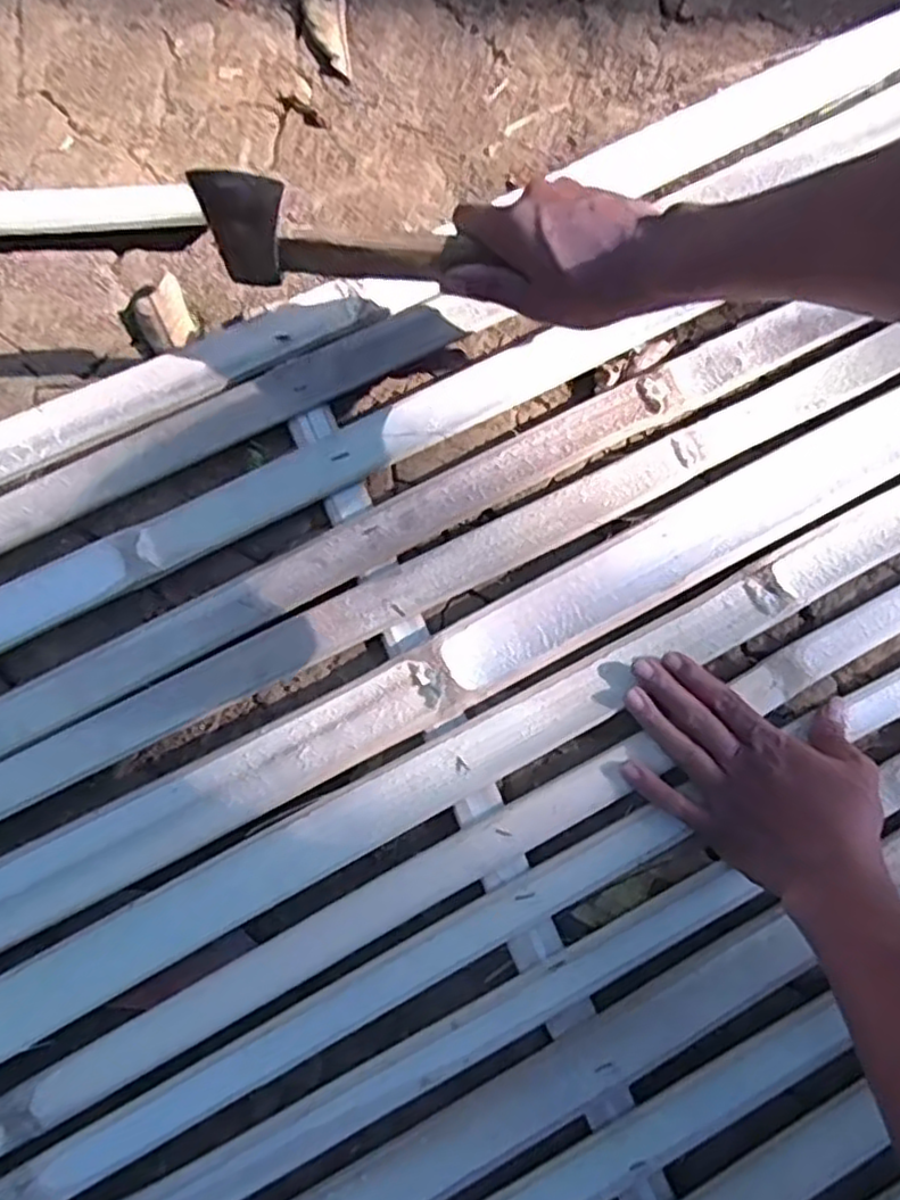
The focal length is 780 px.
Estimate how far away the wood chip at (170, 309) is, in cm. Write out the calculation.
Edge pixels: (151, 288), (182, 348)
Physical size ≈ 5.0 cm
Size in the image = sqrt((182 - 151)^2 + (348 - 288)^2) = 68 px
Depth = focal length * physical size / size in the image = 780 * 5.0 / 68 = 57.4 cm
